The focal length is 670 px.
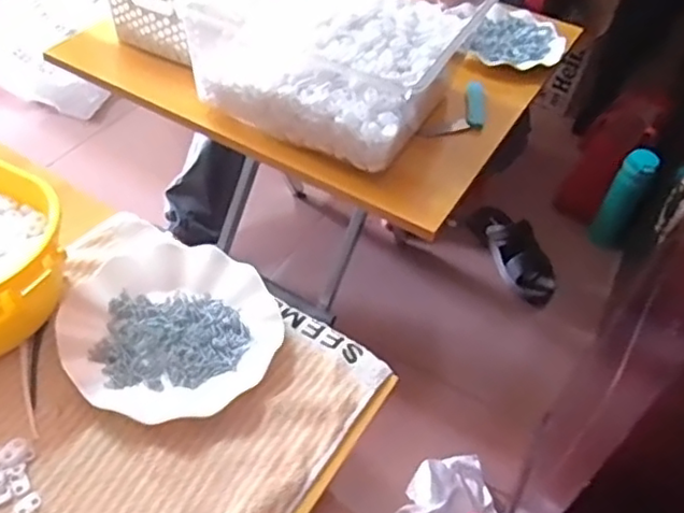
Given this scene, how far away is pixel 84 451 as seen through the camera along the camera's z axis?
0.502 meters

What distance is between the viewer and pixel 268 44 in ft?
2.545

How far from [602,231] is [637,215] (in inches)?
3.11

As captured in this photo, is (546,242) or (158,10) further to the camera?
(546,242)

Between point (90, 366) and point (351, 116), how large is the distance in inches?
14.98

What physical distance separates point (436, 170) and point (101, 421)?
0.485m

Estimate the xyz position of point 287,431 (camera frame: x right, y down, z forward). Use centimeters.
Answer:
(-4.4, 13.8, 53.1)

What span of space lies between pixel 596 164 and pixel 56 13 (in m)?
1.406

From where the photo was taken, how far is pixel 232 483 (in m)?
0.509

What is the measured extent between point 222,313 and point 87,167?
1083 millimetres

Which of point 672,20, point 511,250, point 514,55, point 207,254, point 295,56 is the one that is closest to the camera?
point 207,254

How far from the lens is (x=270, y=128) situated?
2.591ft

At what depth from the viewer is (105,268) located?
600 mm

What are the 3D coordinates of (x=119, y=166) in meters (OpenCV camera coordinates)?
(-0.518, -0.210, 1.509)

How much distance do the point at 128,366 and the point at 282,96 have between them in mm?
356

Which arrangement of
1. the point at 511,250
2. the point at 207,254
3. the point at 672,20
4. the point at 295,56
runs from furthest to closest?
the point at 672,20 > the point at 511,250 > the point at 295,56 > the point at 207,254

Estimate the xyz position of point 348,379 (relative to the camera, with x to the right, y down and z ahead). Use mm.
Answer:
(5, 104, 578)

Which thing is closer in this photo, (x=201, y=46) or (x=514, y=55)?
(x=201, y=46)

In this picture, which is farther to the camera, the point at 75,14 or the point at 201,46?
the point at 75,14

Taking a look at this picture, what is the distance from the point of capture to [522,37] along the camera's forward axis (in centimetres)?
102.8

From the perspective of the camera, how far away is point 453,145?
2.793ft

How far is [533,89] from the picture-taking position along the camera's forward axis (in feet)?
3.108

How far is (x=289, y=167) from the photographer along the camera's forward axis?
781 mm
